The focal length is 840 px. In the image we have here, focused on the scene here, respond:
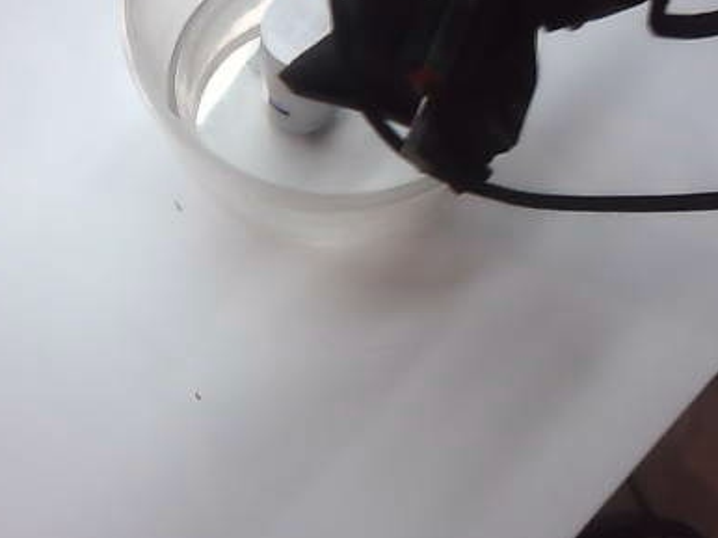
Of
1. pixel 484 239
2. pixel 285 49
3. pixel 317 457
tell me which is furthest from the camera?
pixel 484 239

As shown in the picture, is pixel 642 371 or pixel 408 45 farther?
pixel 642 371

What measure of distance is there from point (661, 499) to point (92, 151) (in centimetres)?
95.4

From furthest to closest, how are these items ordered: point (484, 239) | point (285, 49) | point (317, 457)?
point (484, 239), point (317, 457), point (285, 49)

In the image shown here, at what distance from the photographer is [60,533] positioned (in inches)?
13.04

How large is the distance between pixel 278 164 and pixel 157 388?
0.361 feet

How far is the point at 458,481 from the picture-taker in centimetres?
35.3

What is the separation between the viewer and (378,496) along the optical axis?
34.8 cm

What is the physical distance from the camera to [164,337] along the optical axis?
0.35m

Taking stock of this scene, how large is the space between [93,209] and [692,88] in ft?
0.93

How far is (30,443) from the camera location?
33.8cm

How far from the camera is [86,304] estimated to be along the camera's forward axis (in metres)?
0.35

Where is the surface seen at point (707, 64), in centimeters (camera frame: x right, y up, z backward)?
(16.8, 9.9, -41.3)

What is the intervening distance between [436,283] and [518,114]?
0.15 metres

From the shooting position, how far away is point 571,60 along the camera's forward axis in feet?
1.33

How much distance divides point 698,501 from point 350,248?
910mm

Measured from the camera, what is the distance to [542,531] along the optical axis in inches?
13.88

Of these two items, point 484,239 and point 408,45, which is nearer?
point 408,45

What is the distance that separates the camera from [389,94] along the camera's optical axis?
255mm

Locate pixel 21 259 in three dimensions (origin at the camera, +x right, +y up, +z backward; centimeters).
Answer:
(-14.1, 0.4, -35.3)

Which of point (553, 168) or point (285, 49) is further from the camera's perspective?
point (553, 168)

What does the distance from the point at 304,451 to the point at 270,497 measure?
2.3 cm

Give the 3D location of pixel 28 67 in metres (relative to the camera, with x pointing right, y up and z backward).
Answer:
(-0.145, 0.088, -0.373)
